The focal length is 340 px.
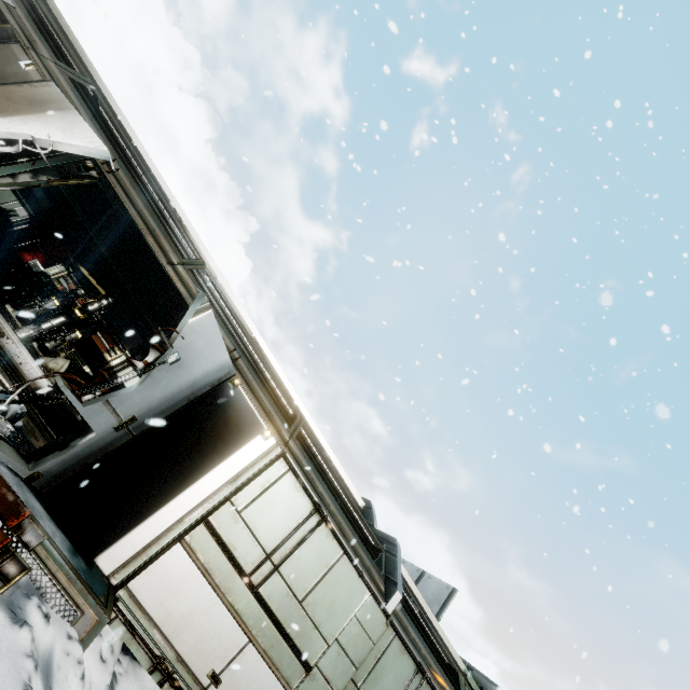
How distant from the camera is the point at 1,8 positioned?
4703 mm

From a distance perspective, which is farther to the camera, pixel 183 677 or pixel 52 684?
pixel 183 677

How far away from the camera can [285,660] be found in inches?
202

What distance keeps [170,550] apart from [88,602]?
3.44 feet

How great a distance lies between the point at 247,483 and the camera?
536 centimetres

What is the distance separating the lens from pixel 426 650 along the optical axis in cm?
707

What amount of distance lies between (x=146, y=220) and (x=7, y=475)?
3.95m

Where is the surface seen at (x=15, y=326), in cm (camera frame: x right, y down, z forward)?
(-943, -54, 988)

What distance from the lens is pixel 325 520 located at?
5.80m

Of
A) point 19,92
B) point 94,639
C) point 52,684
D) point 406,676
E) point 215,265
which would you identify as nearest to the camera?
point 52,684

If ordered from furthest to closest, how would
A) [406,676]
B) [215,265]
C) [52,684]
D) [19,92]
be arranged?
[215,265]
[406,676]
[19,92]
[52,684]

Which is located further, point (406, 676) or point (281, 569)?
point (406, 676)

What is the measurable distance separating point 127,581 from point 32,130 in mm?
5787

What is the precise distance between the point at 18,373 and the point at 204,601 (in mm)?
8098

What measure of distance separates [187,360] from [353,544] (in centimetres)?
458

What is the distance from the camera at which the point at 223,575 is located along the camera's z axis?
4910 mm

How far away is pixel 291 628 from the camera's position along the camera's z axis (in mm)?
5250

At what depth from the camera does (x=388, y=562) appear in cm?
735

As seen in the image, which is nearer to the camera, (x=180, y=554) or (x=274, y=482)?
(x=180, y=554)

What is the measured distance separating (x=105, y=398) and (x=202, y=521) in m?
2.19

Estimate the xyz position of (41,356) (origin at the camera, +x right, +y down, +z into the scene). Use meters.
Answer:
(-9.07, 0.34, 10.31)

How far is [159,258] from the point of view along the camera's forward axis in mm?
5359

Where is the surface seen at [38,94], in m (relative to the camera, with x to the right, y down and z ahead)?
(-4.05, -3.31, 4.55)
